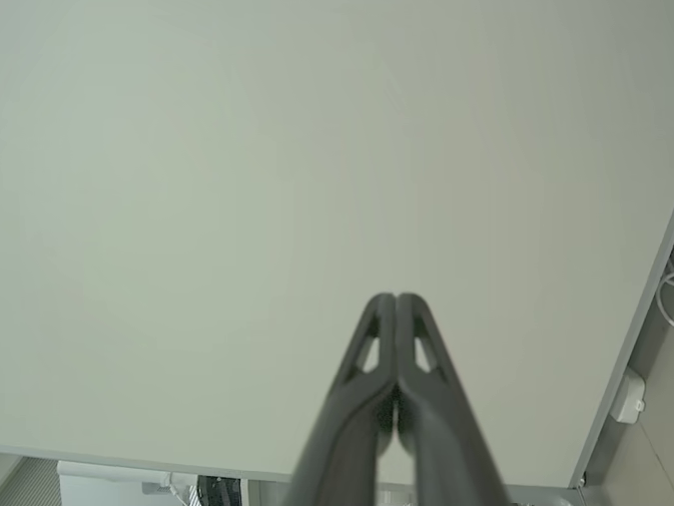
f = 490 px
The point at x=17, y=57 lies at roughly 697 millimeters from the camera.
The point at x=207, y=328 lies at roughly 846 millimeters from the camera.
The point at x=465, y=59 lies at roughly 631 millimeters from the camera.
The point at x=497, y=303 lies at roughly 769 millimeters from the camera.
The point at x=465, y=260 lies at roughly 744 millimeters from the camera.
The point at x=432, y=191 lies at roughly 706 millimeters from the camera.
